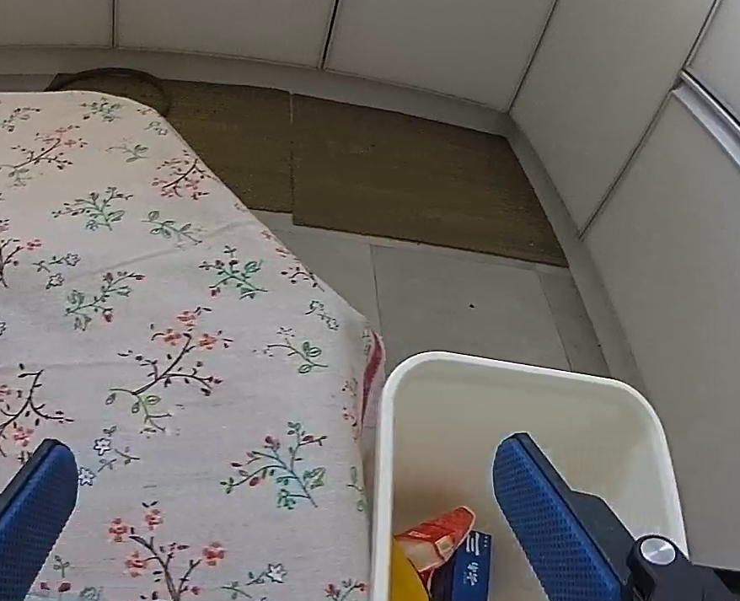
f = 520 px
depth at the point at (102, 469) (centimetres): 22
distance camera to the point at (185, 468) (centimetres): 23
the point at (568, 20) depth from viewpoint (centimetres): 81
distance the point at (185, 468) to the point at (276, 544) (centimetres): 6
